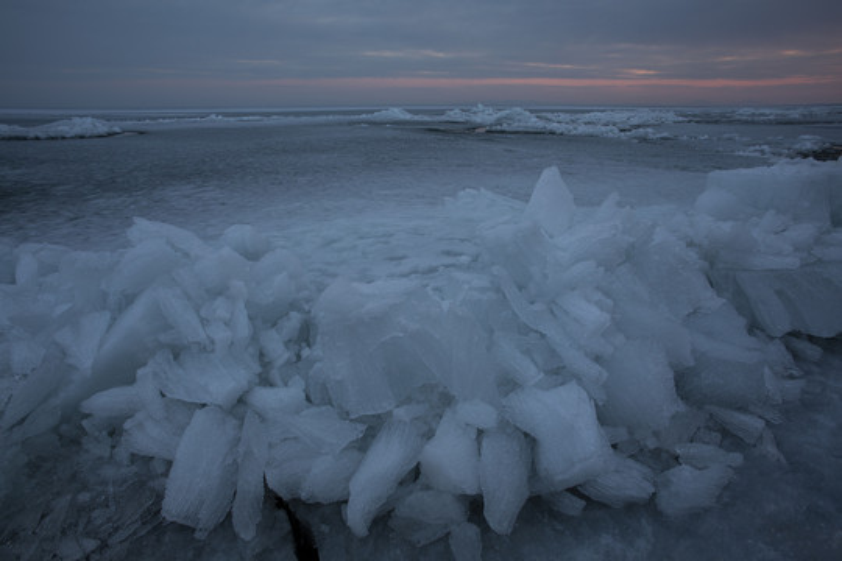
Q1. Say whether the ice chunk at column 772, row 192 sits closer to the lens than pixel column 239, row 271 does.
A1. no

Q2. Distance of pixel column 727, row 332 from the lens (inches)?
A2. approx. 79.9 inches

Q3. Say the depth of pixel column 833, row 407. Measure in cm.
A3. approx. 189.8 centimetres

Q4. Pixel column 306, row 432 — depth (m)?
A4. approx. 1.757 metres

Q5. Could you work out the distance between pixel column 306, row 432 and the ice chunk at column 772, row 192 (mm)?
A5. approx. 2350 millimetres

